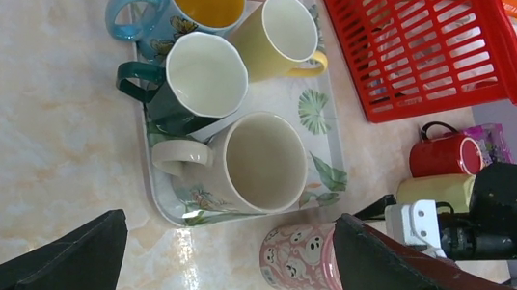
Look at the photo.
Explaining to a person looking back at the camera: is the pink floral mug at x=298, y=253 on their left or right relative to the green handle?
left
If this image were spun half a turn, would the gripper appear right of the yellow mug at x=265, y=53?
yes
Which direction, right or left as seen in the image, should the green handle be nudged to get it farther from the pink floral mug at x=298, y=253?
left
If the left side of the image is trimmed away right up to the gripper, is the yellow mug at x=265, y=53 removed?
no
